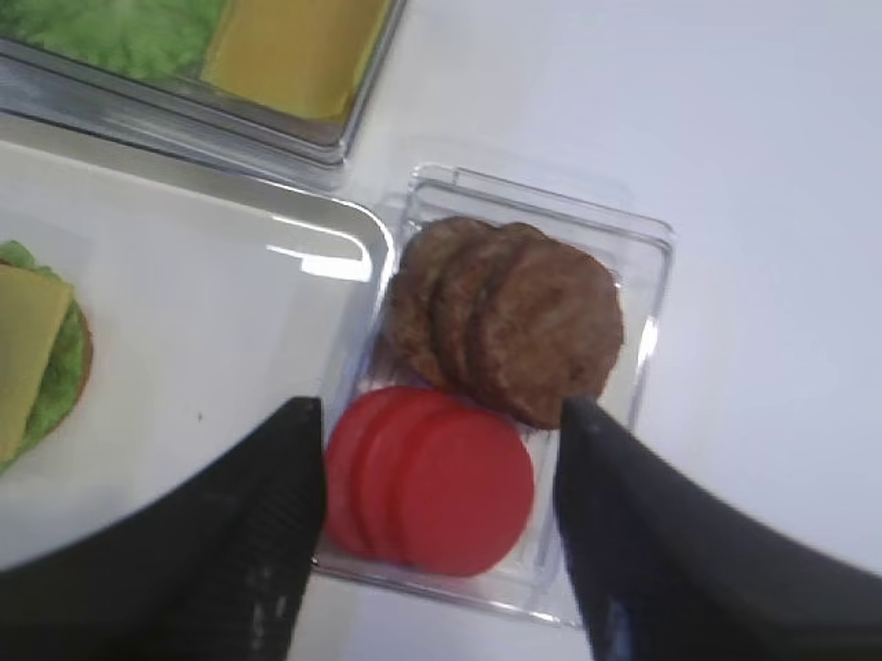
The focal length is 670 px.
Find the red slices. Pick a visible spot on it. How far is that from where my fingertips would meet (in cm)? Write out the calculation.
Where the fingertips would meet: at (442, 447), depth ≈ 12.2 cm
Red slices: at (434, 484), depth ≈ 30.8 cm
Forward = object depth - fingertip depth = 30.8 - 12.2 = 18.6 cm
Right of the fingertips ≈ -0.4 cm
Down from the fingertips ≈ 5.5 cm
Distance = √(forward² + right² + down²) = √(18.6² + (-0.4)² + 5.5²) = 19.4 cm
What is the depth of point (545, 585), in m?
0.351
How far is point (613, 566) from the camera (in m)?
0.091
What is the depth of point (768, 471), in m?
0.371
